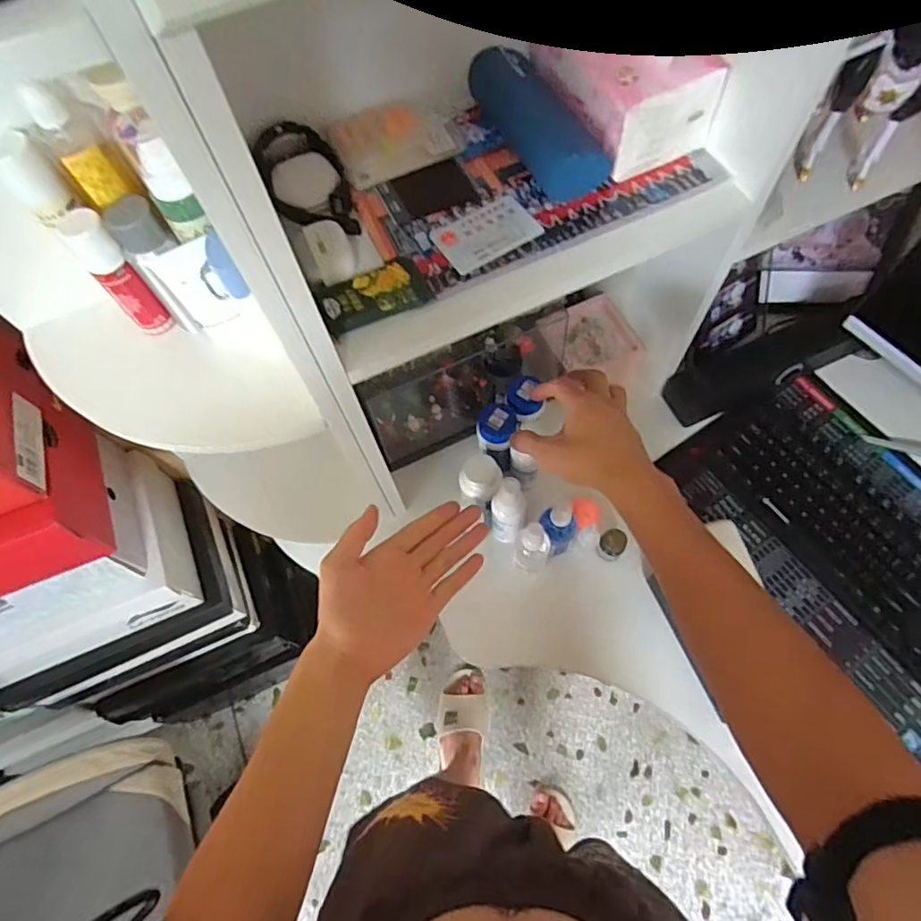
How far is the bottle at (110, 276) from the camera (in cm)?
47.4
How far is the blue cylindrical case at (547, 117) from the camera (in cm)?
51.4
